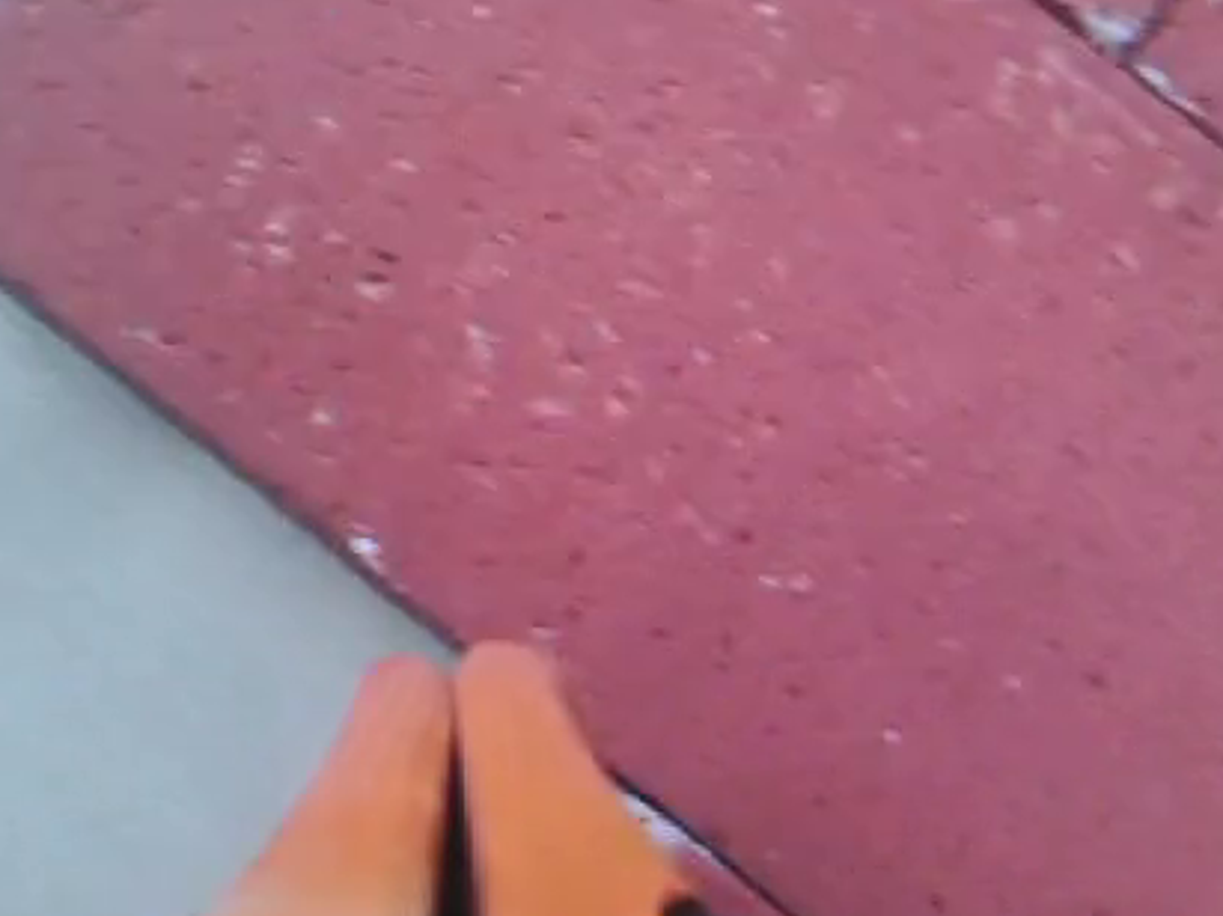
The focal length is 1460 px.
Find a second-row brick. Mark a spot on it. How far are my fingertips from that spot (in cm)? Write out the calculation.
Where the fingertips would meet: at (461, 765), depth ~ 12.0 cm
Second-row brick: at (775, 322), depth ~ 19.2 cm
Forward = object depth - fingertip depth = 19.2 - 12.0 = 7.2 cm
Right of the fingertips ~ 4.1 cm
Down from the fingertips ~ -3.9 cm
Straight-line distance = sqrt(forward**2 + right**2 + down**2) = sqrt(7.2**2 + 4.1**2 + (-3.9)**2) = 9.2 cm
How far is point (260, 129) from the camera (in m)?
0.191
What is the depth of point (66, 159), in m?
0.188
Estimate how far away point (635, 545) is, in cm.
18.5
